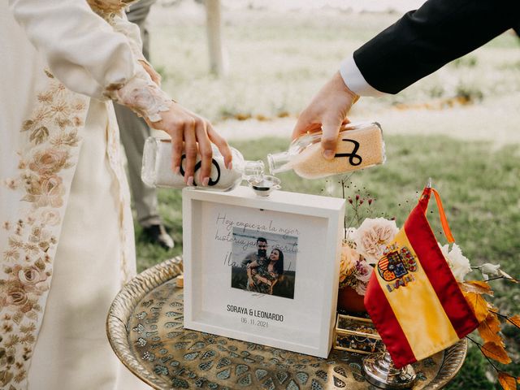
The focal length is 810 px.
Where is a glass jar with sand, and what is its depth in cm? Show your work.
Position in the image: (218, 174)
Edges: (143, 162), (262, 174)
Size in the image = sqrt((262 - 143)**2 + (174 - 162)**2) = 120 px
Physical size ~ 17.5 cm
Distance from the camera = focal length * physical size / size in the image = 810 * 17.5 / 120 = 118.1 cm
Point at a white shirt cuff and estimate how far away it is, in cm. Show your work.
Position in the image: (357, 79)
Edges: (341, 62), (374, 97)
Size in the image = sqrt((374 - 341)**2 + (97 - 62)**2) = 48 px
Physical size ~ 7.6 cm
Distance from the camera = focal length * physical size / size in the image = 810 * 7.6 / 48 = 128.2 cm
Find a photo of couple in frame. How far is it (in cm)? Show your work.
Position in the image: (264, 262)
Edges: (232, 233), (293, 287)
Size in the image = sqrt((293 - 232)**2 + (287 - 233)**2) = 81 px
Physical size ~ 12.2 cm
Distance from the camera = focal length * physical size / size in the image = 810 * 12.2 / 81 = 122.0 cm
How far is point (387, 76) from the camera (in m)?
1.292
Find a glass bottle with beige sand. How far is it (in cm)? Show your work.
Position in the image: (345, 157)
Edges: (269, 166), (383, 141)
Size in the image = sqrt((383 - 269)**2 + (166 - 141)**2) = 117 px
Physical size ~ 17.2 cm
Distance from the camera = focal length * physical size / size in the image = 810 * 17.2 / 117 = 119.1 cm
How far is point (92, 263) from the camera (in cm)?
134.4
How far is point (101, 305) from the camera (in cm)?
138.0
